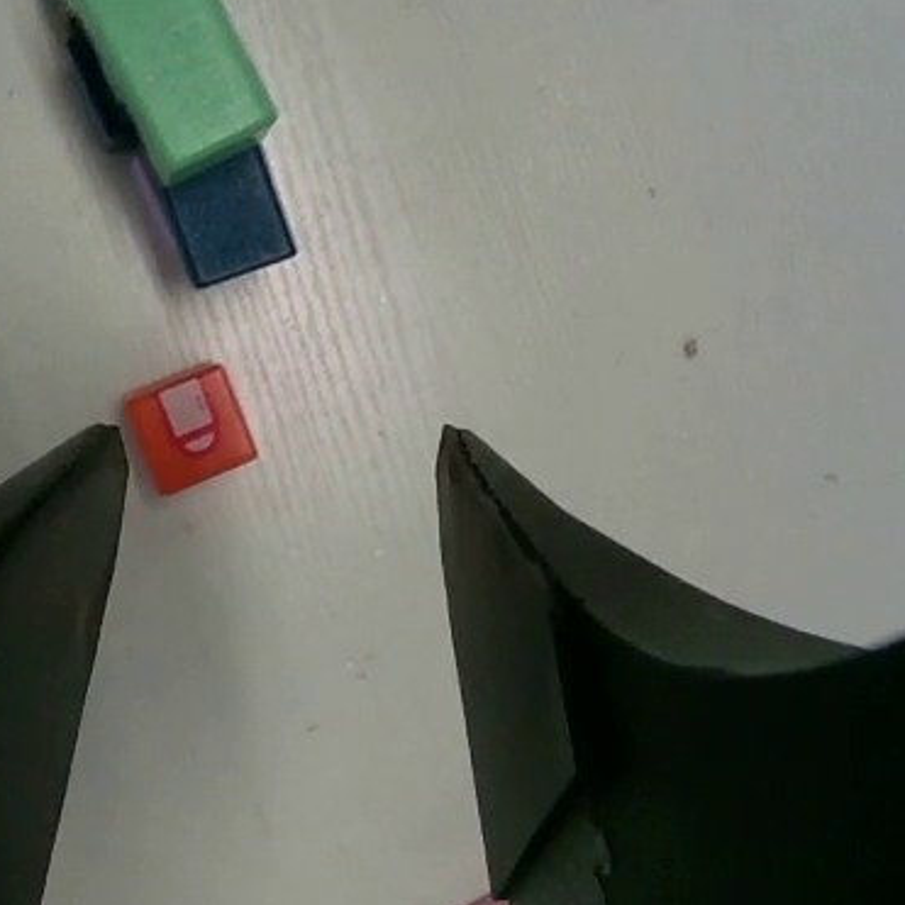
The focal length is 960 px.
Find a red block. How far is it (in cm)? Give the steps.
Location: (186, 418)
Edges: (140, 448), (240, 408)
Span in the image = sqrt((240 - 140)^2 + (448 - 408)^2) = 108 px
Real span ≈ 3.0 cm
Depth = focal length * real span / span in the image = 960 * 3.0 / 108 = 26.7 cm
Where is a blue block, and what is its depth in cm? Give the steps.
Location: (225, 211)
Edges: (177, 238), (280, 199)
Span in the image = sqrt((280 - 177)^2 + (238 - 199)^2) = 110 px
Real span ≈ 2.9 cm
Depth = focal length * real span / span in the image = 960 * 2.9 / 110 = 25.3 cm
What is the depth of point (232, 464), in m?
0.271
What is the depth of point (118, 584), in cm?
29.3
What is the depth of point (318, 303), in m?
0.305
